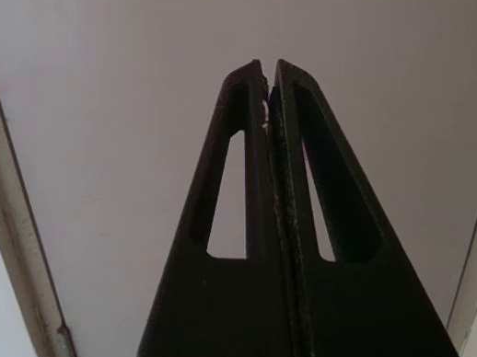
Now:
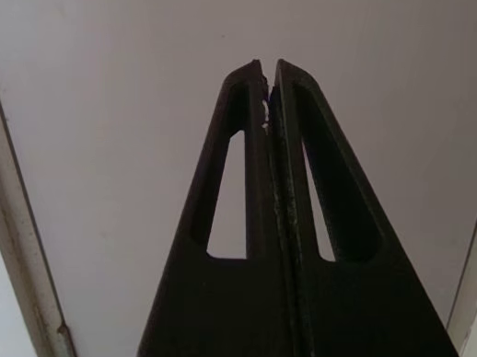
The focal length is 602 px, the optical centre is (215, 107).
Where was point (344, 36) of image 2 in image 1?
[344, 37]
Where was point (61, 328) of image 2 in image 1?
[61, 329]
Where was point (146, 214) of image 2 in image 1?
[146, 215]
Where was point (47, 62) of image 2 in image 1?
[47, 62]
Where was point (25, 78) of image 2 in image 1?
[25, 79]
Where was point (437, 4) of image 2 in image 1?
[437, 4]
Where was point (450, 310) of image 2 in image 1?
[450, 310]
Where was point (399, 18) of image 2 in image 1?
[398, 19]
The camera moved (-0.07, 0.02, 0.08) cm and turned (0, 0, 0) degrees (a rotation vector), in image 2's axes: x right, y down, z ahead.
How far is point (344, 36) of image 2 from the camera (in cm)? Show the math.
Match in image 1: (344, 37)
Lens distortion: small
With the camera's turn undone = (344, 37) rotated by (0, 0, 0) degrees = (344, 37)
Shift in y = 37 - 36 = 1 px, too small to triangulate
Depth: about 56.4 cm
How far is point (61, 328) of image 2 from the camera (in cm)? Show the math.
Match in image 1: (61, 329)
Lens distortion: small
With the camera's turn undone = (61, 329) rotated by (0, 0, 0) degrees = (61, 329)
Shift in y = 329 - 328 = 1 px, too small to triangulate
Depth: about 81.8 cm
